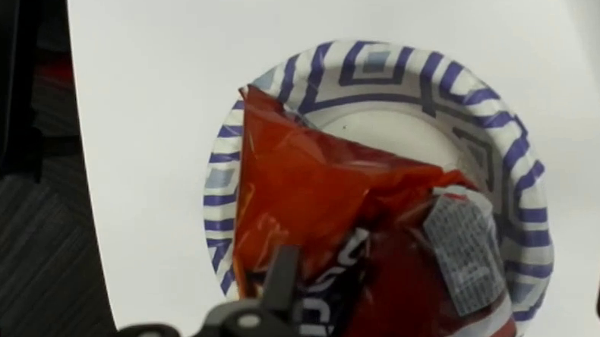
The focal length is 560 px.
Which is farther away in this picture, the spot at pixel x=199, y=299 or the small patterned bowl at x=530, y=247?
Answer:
I'd go with the spot at pixel x=199, y=299.
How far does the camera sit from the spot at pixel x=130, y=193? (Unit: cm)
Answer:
32.8cm from the camera.
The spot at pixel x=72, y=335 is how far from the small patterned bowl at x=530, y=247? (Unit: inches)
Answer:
It's about 60.6in.
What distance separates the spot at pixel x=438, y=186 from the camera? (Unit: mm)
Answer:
It's about 174mm away.
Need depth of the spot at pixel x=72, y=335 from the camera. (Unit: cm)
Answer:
Depth: 150.8cm.
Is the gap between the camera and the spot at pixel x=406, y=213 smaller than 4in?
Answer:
No
